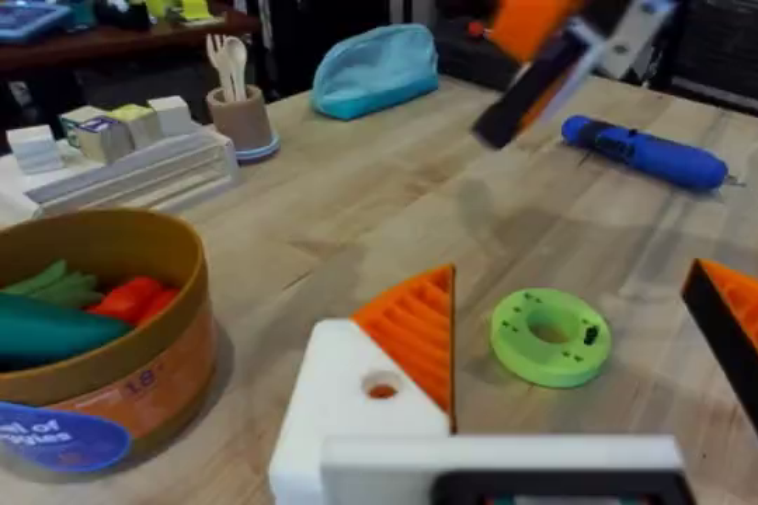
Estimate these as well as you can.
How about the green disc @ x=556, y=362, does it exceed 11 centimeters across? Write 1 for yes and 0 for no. 0
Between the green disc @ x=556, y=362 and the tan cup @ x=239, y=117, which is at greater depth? tan cup
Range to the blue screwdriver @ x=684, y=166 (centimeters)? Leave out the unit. 58.7
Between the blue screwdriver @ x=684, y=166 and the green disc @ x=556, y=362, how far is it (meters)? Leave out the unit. 0.352
